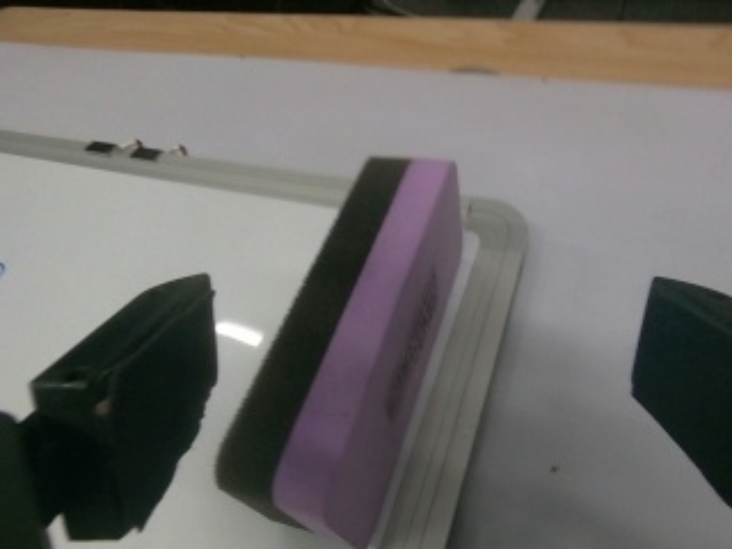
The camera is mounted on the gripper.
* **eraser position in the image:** (x=376, y=353)
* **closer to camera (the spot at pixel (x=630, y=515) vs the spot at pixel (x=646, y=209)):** The spot at pixel (x=630, y=515).
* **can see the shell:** No.
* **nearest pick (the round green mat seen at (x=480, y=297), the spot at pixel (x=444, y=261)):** Round green mat not visible.
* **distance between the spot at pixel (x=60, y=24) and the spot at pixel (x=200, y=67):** 237 mm.
